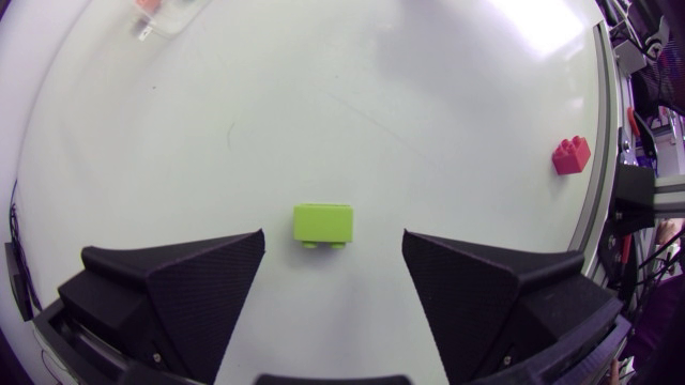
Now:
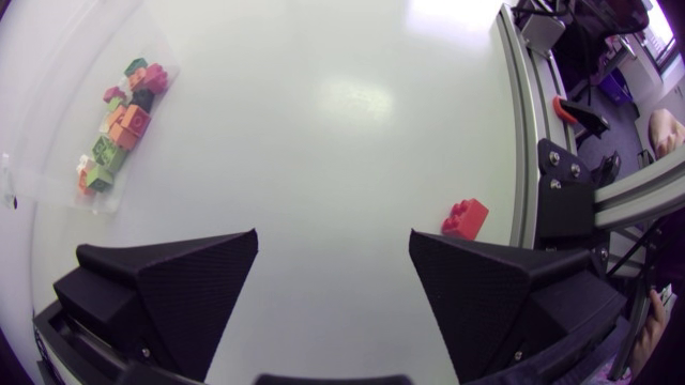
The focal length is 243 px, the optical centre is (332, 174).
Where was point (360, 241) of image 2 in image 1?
[498, 132]
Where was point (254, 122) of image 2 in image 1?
out of view
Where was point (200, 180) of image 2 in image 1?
[331, 13]
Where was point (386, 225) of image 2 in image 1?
[519, 129]
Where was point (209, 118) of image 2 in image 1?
out of view
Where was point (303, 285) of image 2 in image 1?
[439, 157]
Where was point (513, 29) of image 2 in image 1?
[607, 42]
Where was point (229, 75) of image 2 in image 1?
out of view
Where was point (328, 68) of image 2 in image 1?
out of view
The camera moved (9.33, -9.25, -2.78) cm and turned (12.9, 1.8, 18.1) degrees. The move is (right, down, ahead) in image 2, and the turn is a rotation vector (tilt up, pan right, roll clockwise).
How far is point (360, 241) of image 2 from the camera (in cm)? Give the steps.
Same point in image 1: (498, 132)
Lens distortion: too large to triangulate
Estimated depth ≈ 20.0 cm
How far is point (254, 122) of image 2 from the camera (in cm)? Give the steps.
Same point in image 1: out of view, so can't triangulate
Estimated depth ≈ 24.0 cm
